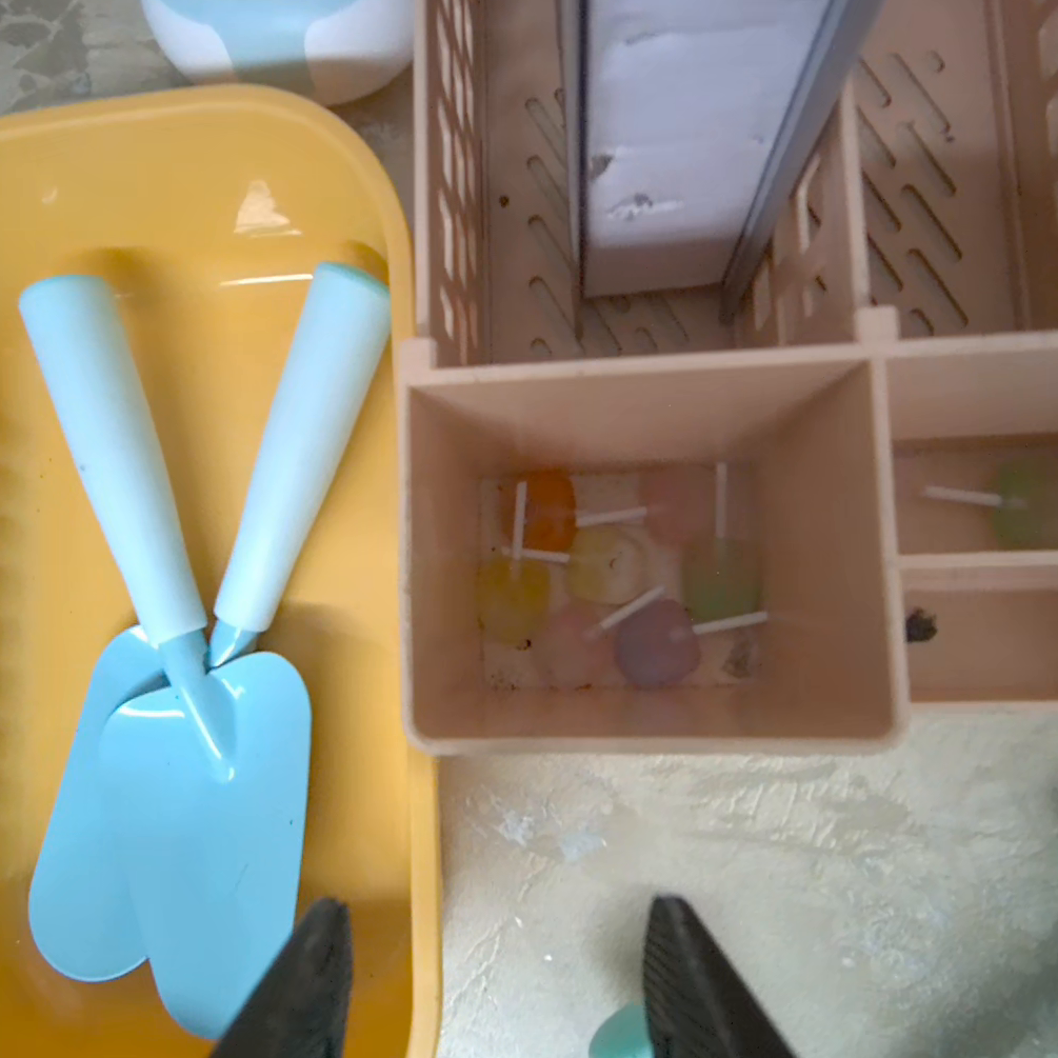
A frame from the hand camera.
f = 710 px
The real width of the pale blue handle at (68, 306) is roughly 0.024 metres.
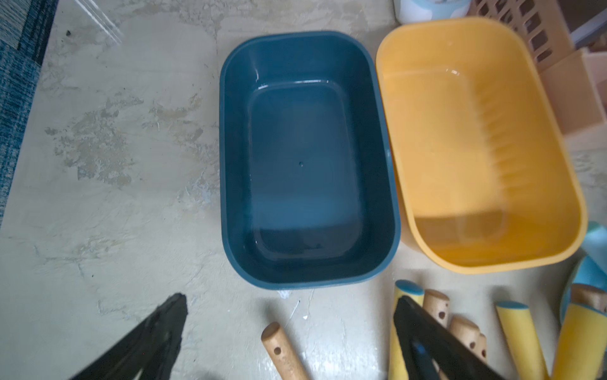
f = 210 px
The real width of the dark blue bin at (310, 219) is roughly 0.162 metres.
